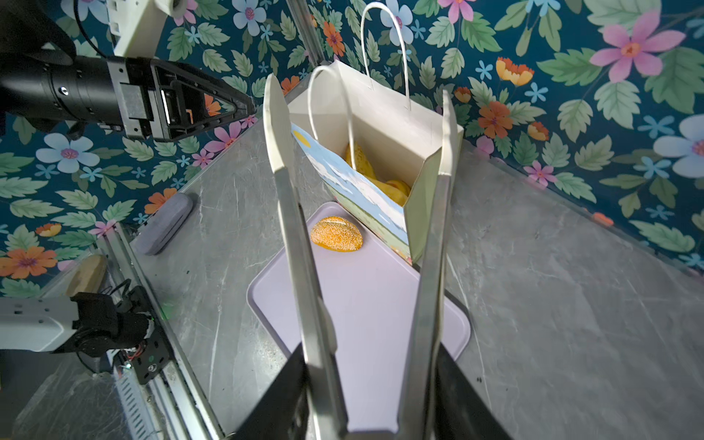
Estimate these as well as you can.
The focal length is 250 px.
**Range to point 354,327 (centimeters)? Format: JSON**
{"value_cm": 45.9}

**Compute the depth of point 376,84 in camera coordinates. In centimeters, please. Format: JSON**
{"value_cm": 32.3}

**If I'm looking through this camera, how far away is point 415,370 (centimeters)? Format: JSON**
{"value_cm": 7.4}

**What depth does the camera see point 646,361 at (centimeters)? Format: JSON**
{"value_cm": 36.8}

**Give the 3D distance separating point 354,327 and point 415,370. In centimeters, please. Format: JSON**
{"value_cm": 41.8}

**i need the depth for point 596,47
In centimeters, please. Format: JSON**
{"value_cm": 31.3}

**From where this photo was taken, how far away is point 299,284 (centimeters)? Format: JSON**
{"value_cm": 8.6}

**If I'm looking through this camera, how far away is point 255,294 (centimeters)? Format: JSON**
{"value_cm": 52.1}

